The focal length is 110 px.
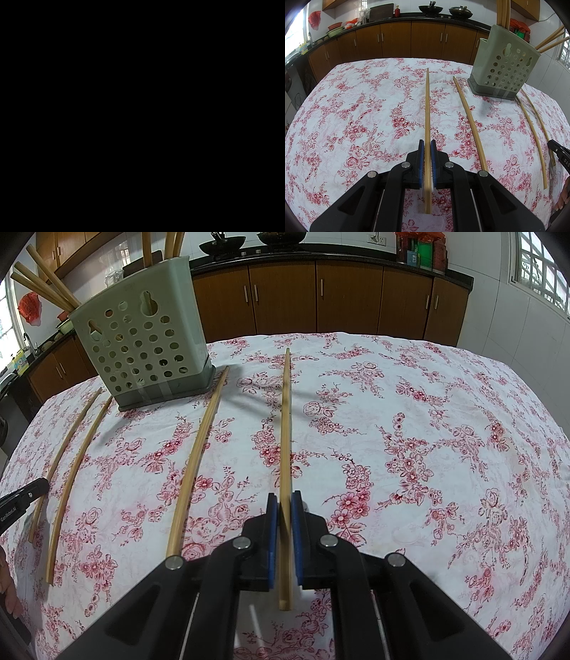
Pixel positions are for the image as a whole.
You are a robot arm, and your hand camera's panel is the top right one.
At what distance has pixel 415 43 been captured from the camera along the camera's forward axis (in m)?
1.070

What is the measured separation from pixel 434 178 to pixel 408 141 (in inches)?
2.80

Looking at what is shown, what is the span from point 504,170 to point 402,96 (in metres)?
0.196

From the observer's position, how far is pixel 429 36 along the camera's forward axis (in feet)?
3.286

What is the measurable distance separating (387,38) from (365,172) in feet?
4.562

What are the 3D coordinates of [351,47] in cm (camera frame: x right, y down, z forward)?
(-104.5, -93.9, 102.2)

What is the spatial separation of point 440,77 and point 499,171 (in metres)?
0.208

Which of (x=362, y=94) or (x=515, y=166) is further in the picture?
(x=362, y=94)

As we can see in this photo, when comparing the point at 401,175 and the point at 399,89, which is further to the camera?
the point at 399,89

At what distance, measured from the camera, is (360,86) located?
0.634 ft

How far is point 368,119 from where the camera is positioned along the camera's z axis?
5.74 inches

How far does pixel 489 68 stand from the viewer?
0.155m

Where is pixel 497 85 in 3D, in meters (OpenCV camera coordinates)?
(0.140, -0.061, 0.181)

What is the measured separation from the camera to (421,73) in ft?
0.763

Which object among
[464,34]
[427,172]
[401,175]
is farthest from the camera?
[464,34]

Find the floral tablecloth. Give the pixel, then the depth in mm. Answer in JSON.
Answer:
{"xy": [356, 116], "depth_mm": 147}

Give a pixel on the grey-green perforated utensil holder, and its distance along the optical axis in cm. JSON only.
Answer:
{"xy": [504, 71], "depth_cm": 15.3}

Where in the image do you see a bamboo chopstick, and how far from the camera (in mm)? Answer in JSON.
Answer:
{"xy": [427, 106], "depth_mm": 165}

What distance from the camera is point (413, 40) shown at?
104.3 centimetres

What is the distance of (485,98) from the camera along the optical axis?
197 millimetres
